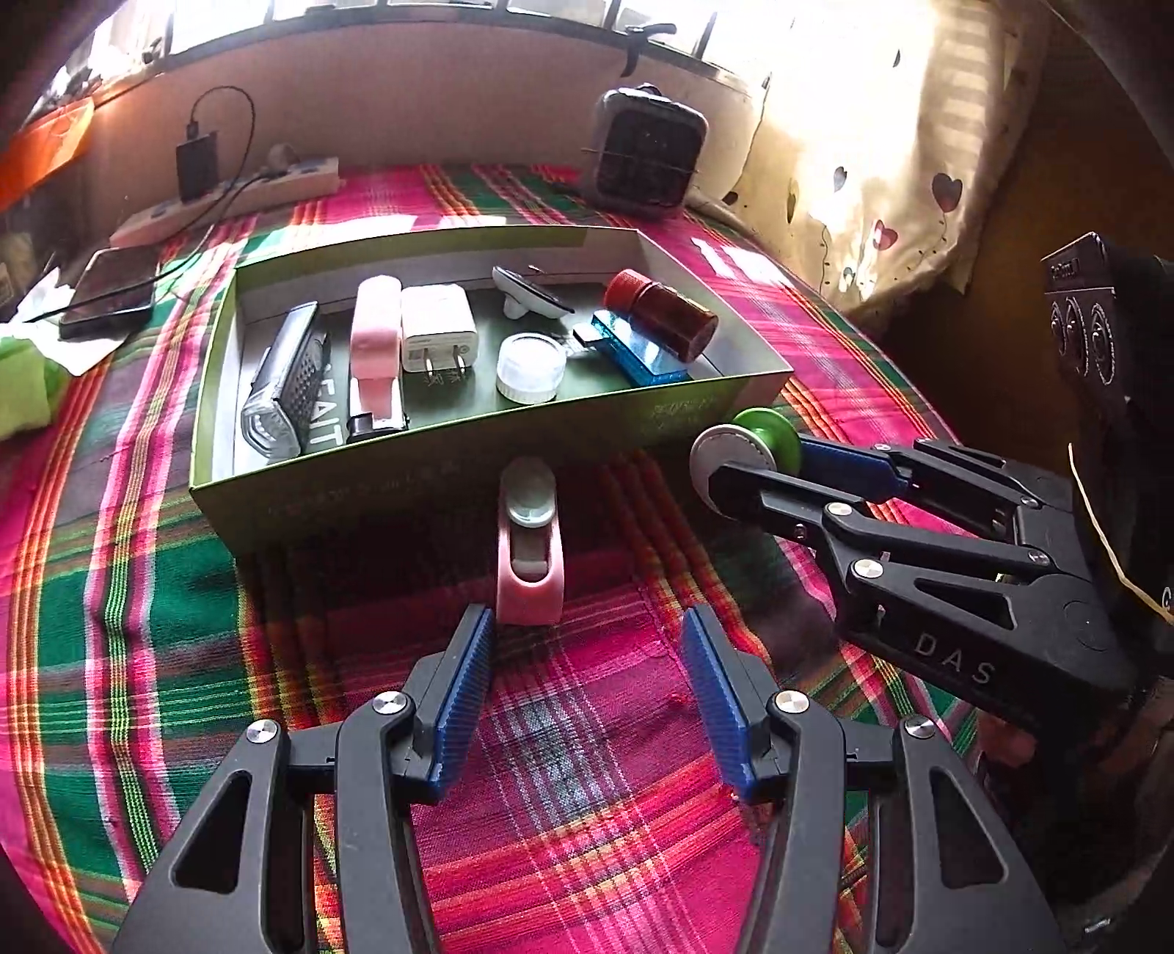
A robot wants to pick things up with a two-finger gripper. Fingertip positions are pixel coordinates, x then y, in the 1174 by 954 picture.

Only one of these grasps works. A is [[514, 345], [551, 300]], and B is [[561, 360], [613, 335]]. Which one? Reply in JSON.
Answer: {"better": "A", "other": "misses"}

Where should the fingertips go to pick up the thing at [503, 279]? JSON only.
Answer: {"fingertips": [[528, 338], [581, 315]]}

